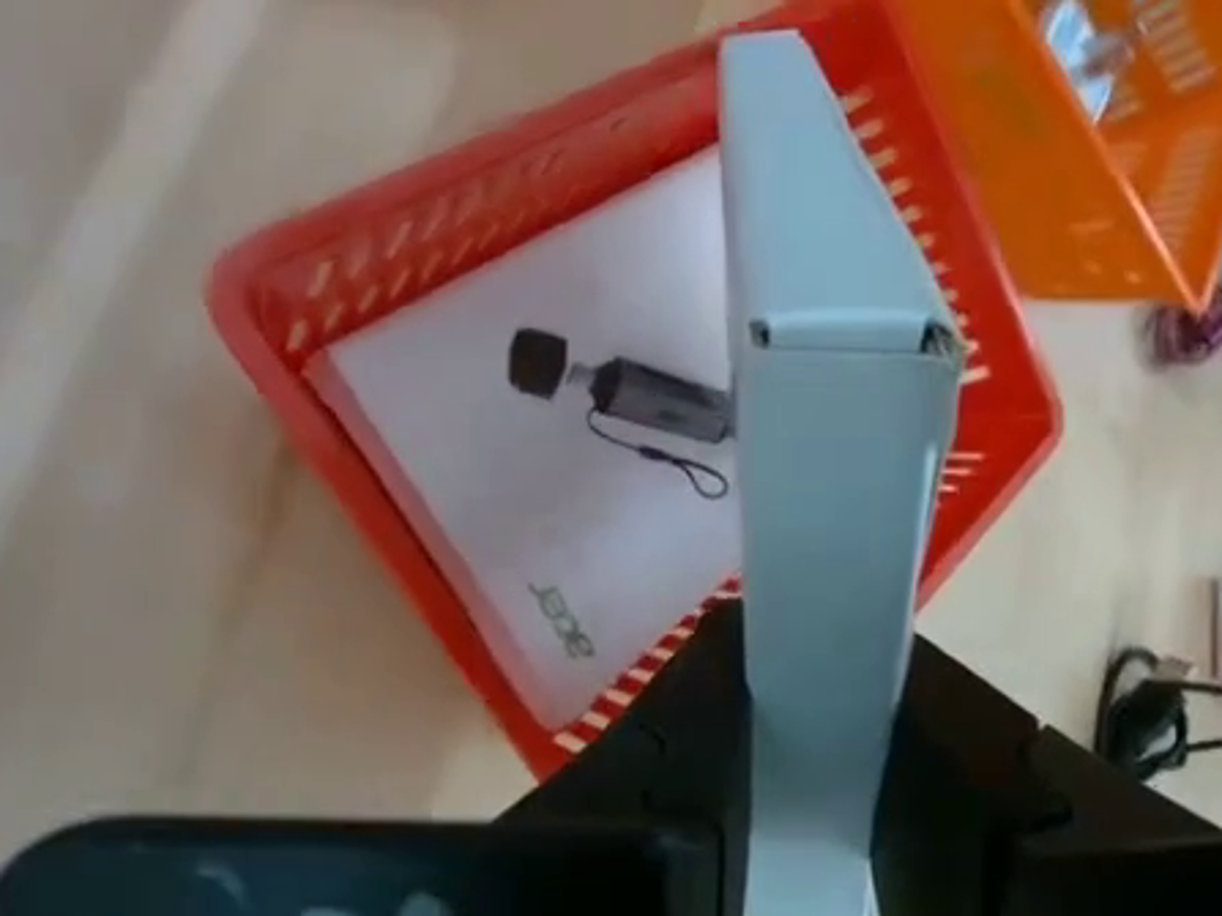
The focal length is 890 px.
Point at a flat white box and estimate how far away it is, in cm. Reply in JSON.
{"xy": [829, 548], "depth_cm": 7.0}
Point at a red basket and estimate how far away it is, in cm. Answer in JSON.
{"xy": [411, 261], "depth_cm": 13.7}
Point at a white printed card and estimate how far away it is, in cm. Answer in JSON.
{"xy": [537, 468], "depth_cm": 15.6}
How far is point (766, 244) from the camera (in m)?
0.07
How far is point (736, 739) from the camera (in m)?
0.07
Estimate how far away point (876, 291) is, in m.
0.06
